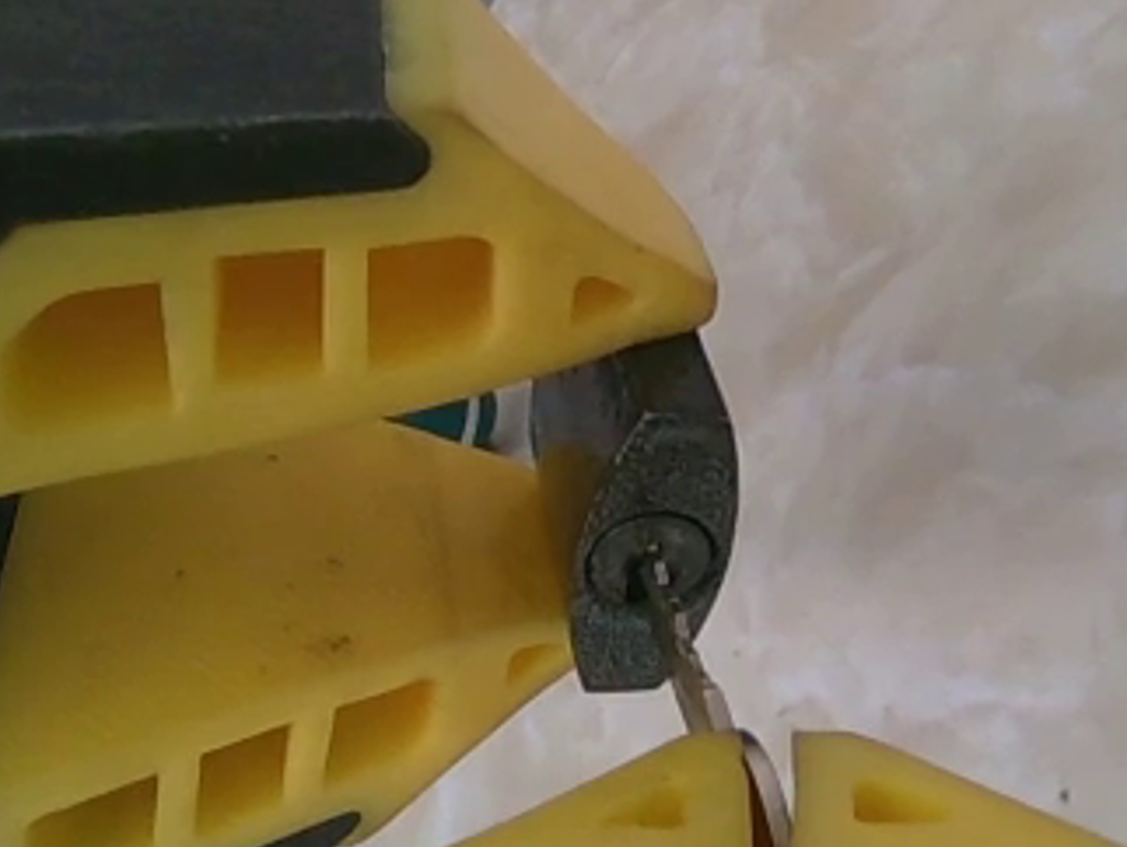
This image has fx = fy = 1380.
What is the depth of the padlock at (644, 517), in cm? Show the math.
Physical span: about 1.3 cm
Endpoints: (578, 530), (736, 499)
Span in the image = sqrt((736 - 578)^2 + (530 - 499)^2) = 161 px
Depth = focal length * physical span / span in the image = 1380 * 1.3 / 161 = 11.1 cm
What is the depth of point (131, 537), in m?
0.12
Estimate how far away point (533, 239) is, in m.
0.10
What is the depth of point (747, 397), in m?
0.32
